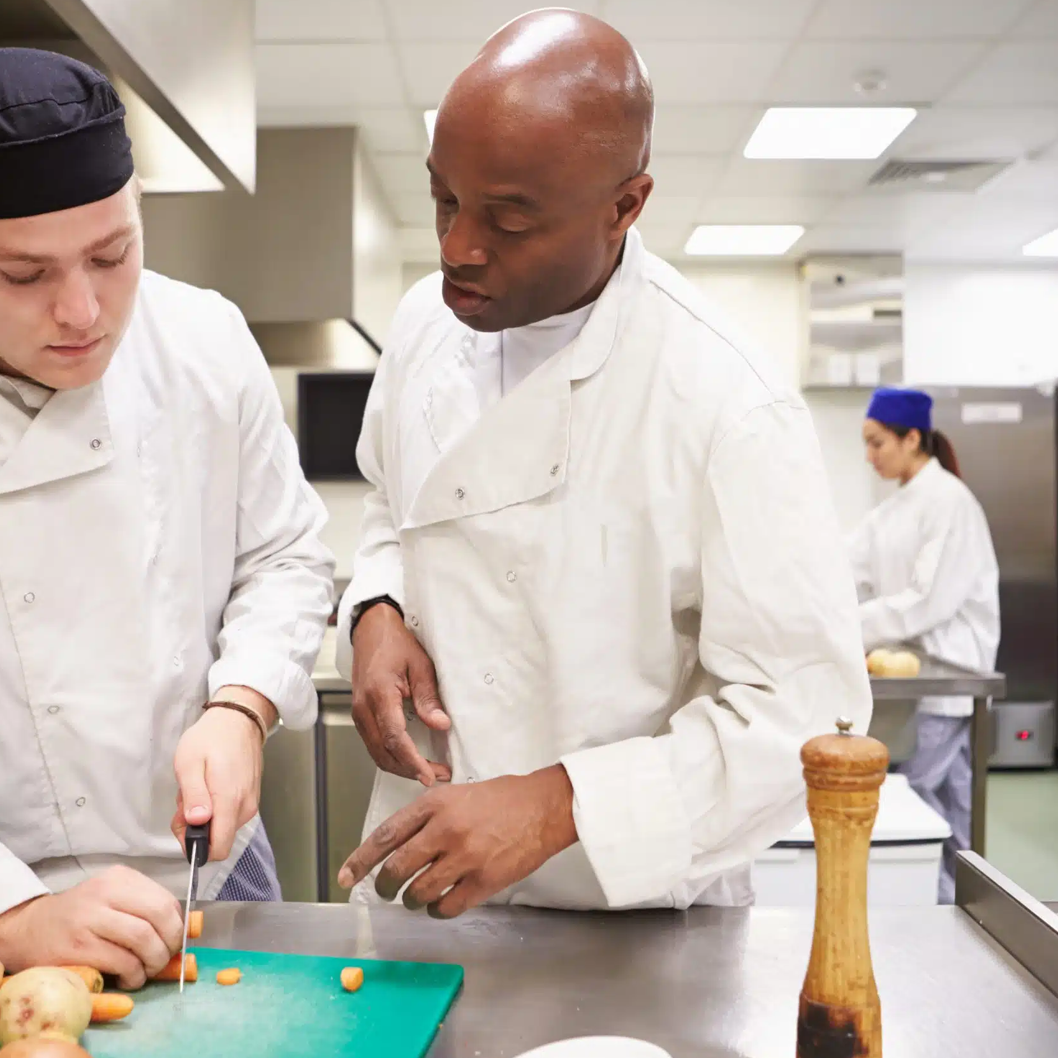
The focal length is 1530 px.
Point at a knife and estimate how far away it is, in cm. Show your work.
Position in the image: (189, 890)
Endpoints: (178, 990), (199, 826)
Apparent span = √((199 − 178)² + (990 − 826)²) = 165 px
Physical span ≈ 11.8 cm
Distance = focal length × physical span / apparent span = 1530 × 11.8 / 165 = 109.4 cm
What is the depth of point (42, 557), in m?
1.207
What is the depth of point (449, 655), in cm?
123.9
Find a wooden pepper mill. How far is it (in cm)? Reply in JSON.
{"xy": [840, 914], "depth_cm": 88.1}
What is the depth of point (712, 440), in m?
1.149
